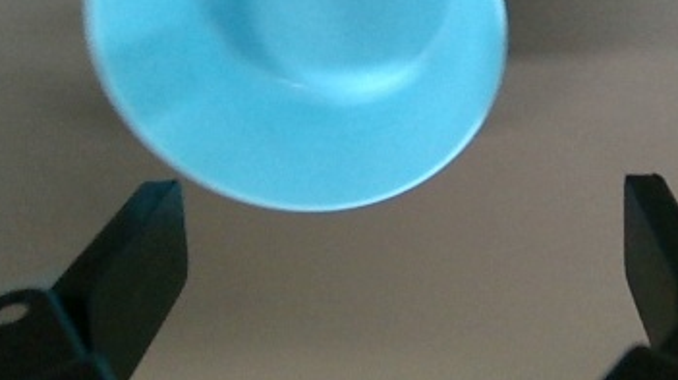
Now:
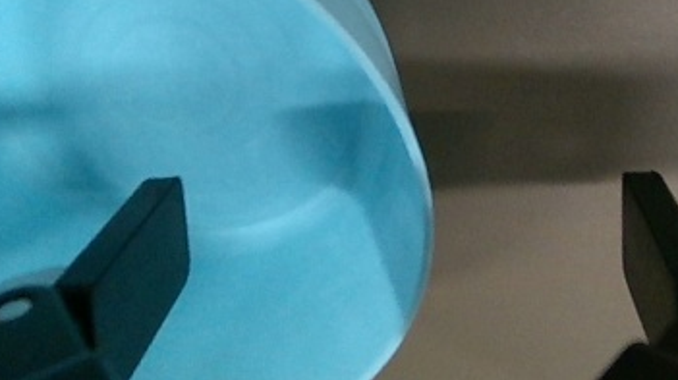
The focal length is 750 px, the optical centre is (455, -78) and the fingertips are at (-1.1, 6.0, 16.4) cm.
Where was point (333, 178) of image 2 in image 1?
[420, 55]
